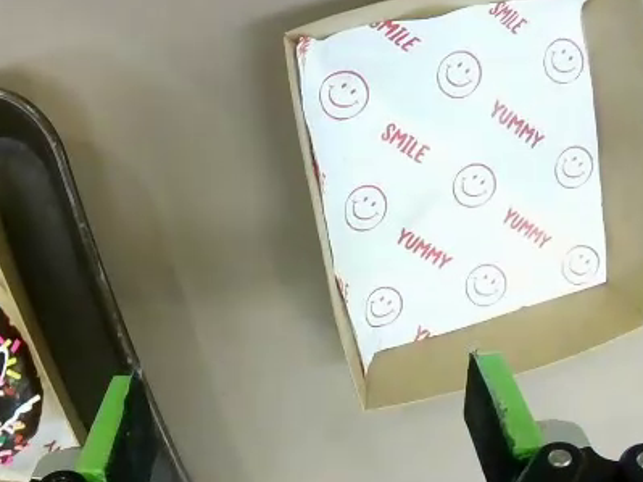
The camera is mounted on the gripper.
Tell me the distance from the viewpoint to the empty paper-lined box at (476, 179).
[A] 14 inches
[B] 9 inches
B
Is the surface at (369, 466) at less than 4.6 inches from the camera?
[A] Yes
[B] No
B
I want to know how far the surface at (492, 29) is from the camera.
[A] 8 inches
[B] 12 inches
A
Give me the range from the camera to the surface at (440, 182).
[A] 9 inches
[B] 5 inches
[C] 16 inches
A
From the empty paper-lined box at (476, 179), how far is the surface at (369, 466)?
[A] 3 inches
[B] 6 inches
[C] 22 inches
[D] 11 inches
B
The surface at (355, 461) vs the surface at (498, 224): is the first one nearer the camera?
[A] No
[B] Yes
A
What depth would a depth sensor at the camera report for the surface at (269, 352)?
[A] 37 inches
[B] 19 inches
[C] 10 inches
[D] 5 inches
C
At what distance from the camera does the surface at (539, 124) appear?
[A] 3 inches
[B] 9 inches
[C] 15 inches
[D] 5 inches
B
